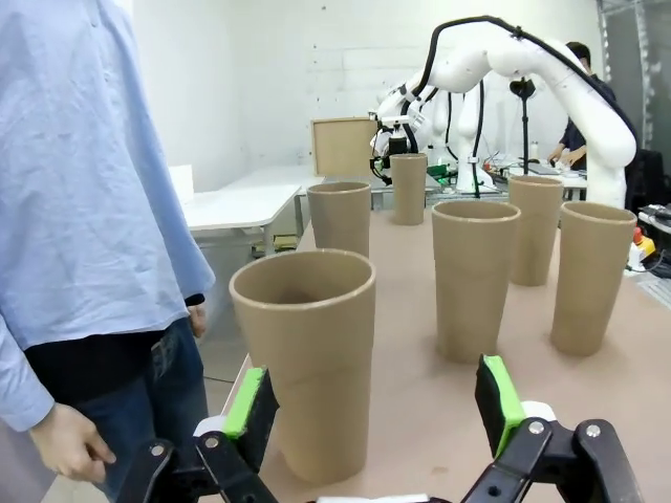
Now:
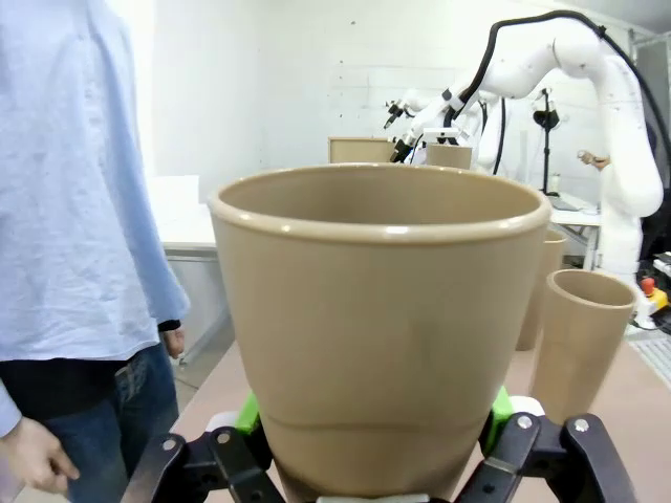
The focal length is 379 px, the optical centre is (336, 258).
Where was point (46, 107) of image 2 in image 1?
[70, 89]
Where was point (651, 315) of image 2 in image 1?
[641, 261]
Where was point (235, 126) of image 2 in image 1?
[216, 117]
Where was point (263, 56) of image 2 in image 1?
[237, 46]
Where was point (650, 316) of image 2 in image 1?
[641, 262]
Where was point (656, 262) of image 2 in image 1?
[641, 214]
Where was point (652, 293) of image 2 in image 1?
[641, 241]
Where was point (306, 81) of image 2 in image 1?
[282, 68]
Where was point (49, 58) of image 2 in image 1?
[69, 42]
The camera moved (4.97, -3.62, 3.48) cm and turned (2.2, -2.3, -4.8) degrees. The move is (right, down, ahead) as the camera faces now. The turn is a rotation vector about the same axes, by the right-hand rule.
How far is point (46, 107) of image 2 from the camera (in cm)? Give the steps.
In image 1: (70, 89)
Lens distortion: too large to triangulate
Estimated depth ≈ 30.8 cm
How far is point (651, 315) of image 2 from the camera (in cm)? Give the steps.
In image 1: (641, 261)
Lens distortion: too large to triangulate
Estimated depth ≈ 76.1 cm
